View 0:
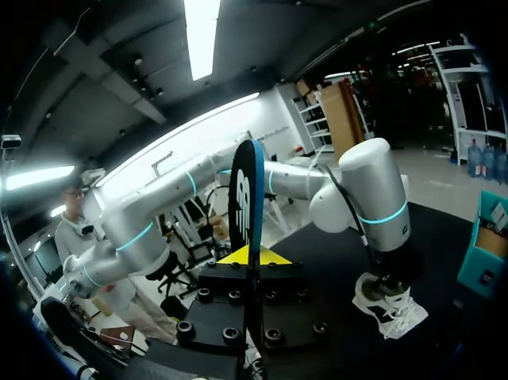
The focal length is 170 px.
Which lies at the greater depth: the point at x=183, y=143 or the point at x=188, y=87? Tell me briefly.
Farther: the point at x=183, y=143
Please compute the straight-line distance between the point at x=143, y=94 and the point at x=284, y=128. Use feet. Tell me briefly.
About 13.0 feet.
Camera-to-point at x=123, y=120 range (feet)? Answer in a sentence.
The point at x=123, y=120 sits about 10.2 feet away.
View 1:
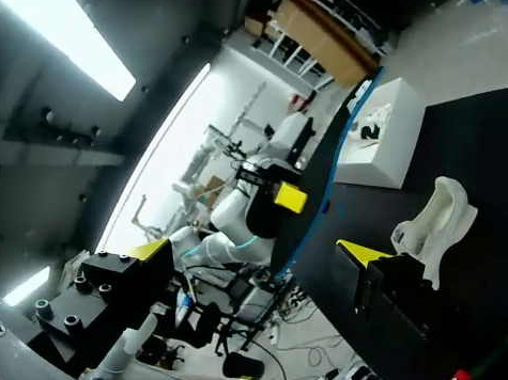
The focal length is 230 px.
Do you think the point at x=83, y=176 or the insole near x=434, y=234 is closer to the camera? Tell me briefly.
The insole near x=434, y=234, by the look of it.
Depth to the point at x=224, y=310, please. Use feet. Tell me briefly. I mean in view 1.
7.8 feet.
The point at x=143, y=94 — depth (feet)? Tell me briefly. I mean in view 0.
Somewhere near 7.5 feet.
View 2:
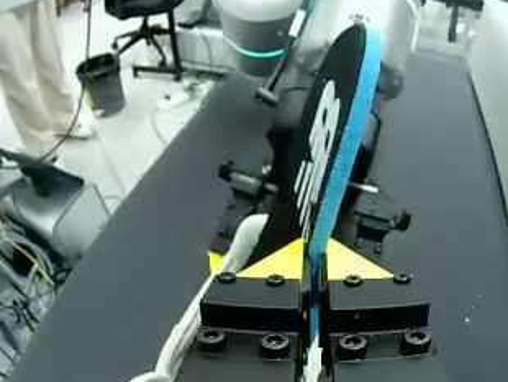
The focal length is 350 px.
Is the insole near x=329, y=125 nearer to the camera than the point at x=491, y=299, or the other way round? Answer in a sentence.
I'd say the insole near x=329, y=125.
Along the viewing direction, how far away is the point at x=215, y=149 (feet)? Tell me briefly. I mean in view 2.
Around 1.3 feet.
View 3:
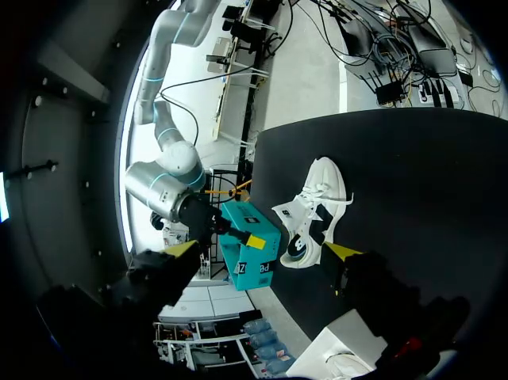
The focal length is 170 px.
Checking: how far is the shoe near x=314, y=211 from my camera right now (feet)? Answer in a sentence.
Its depth is about 1.1 feet.
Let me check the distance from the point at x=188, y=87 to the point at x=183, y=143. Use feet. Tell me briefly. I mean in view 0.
5.2 feet
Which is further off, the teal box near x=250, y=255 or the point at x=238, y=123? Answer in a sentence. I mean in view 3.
The point at x=238, y=123, it's more distant.
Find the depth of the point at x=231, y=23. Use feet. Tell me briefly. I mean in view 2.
1.1 feet, roughly.
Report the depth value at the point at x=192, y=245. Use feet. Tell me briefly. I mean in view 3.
0.3 feet from the camera.
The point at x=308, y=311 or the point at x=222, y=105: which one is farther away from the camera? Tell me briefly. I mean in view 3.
the point at x=222, y=105
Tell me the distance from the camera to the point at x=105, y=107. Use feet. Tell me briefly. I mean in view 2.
Approximately 5.7 feet.
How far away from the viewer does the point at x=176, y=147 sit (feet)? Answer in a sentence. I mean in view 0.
I'd say 14.0 feet.
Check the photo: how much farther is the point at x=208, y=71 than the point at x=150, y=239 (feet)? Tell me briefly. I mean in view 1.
Around 8.6 feet deeper.
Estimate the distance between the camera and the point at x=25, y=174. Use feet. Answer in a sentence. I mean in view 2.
It's about 3.0 feet away.
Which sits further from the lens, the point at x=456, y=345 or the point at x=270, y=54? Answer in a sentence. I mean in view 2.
That would be the point at x=270, y=54.
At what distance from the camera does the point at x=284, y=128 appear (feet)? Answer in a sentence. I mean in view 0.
That's 16.0 feet.
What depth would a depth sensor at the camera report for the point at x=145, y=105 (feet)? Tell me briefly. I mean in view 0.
About 8.5 feet.
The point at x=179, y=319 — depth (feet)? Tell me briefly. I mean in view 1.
Maybe 6.1 feet.
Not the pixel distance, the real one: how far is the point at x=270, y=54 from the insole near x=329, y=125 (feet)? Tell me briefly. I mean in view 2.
~0.9 feet
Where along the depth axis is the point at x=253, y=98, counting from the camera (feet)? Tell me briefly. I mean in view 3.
Roughly 10.6 feet from the viewpoint.
